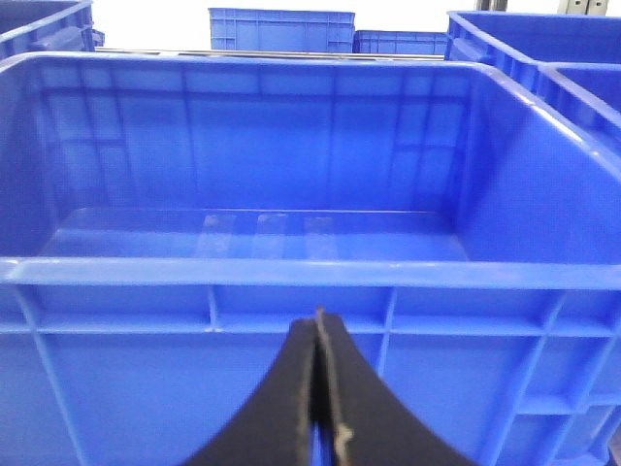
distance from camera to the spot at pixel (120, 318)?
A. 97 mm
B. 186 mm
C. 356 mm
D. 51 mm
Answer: B
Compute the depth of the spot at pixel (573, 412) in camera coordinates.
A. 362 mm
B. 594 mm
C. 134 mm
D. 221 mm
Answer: D
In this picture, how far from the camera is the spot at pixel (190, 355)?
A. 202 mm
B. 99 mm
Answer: A
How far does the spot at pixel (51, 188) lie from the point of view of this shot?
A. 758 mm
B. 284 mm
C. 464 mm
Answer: C
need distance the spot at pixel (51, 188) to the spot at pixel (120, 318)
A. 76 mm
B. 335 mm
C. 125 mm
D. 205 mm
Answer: B
